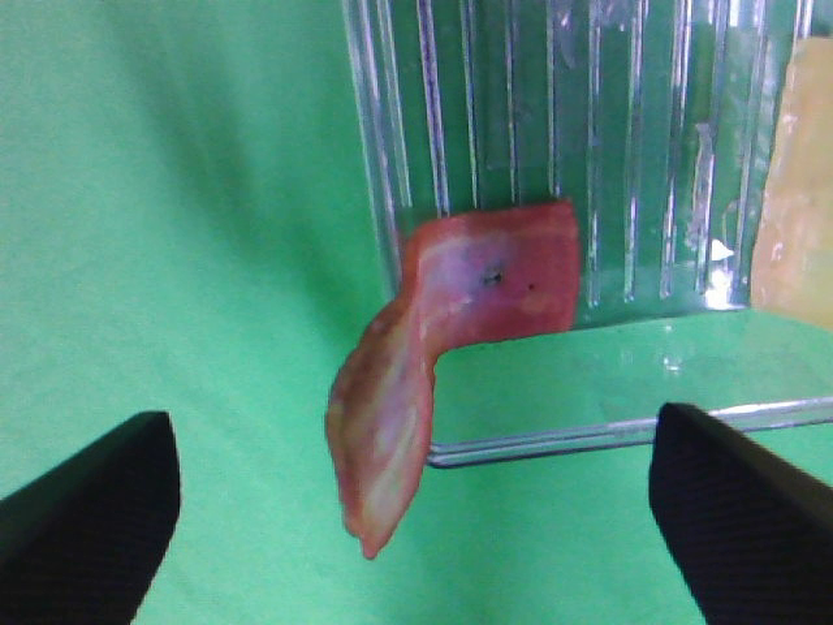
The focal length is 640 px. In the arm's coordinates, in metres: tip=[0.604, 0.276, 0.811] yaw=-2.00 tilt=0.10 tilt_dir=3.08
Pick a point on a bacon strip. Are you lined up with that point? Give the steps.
Bacon strip: pixel (450, 340)
Where the gripper would land: (410, 409)
Gap right in the picture ~ 0.015 m
Gap up in the picture ~ -0.018 m, ignoring height (the point only appears above the landing spot because of the viewpoint)
Picture right, in the arm's axes = (cos(yaw), sin(yaw)) = (cos(-2.00), sin(-2.00)) = (-0.416, -0.909)
Picture up, in the arm's axes = (-sin(yaw), cos(yaw)) = (0.909, -0.416)
Move = gap right * picture right + gap up * picture up = 0.015 * (-0.416, -0.909) + (-0.018) * (0.909, -0.416) = (-0.023, -0.006) m
Target = tip + move = (0.604, 0.276) + (-0.023, -0.006) = (0.581, 0.270) m
Distance to move = sqrt((-0.023)**2 + (-0.006)**2) = 0.024 m
Lined up (within 0.02 m)? 0.024 >= 0.02, so no
